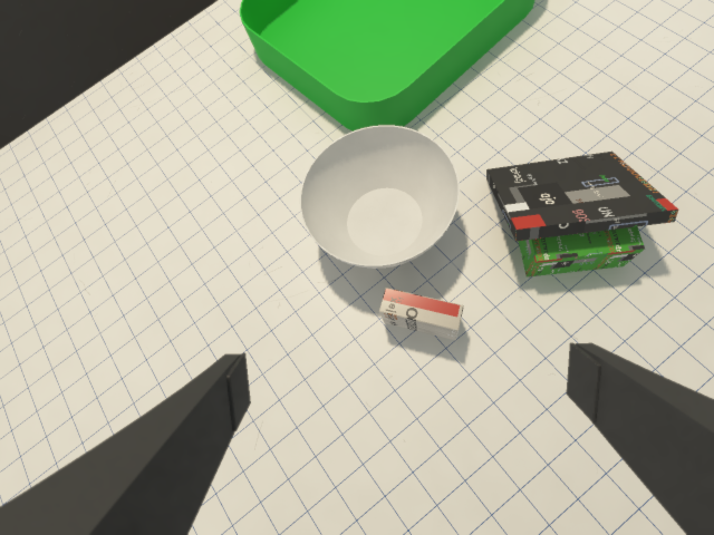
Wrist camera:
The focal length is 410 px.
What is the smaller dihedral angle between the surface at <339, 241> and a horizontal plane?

54 degrees

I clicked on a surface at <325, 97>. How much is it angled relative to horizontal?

90 degrees

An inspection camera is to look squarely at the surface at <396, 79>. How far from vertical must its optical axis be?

0 degrees

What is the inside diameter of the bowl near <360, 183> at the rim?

14.0 cm

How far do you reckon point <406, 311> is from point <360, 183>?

15.6 cm

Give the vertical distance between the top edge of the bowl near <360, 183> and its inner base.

5.9 cm

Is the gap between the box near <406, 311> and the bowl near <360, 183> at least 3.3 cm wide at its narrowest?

no

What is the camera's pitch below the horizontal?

67 degrees

